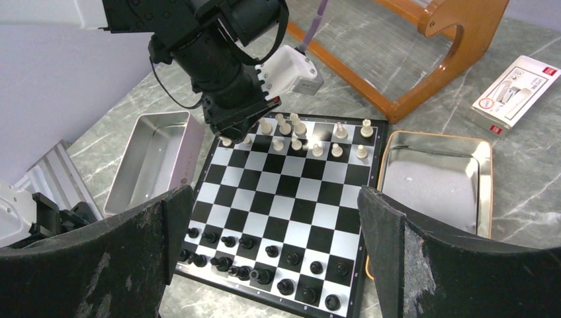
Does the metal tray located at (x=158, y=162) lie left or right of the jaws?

Should be left.

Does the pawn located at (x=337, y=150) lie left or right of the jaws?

Should be right.

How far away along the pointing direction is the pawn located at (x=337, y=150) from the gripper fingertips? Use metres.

Close to 0.195m.

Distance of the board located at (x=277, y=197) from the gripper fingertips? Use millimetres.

roughly 271mm

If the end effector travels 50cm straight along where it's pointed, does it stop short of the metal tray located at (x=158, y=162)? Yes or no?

No

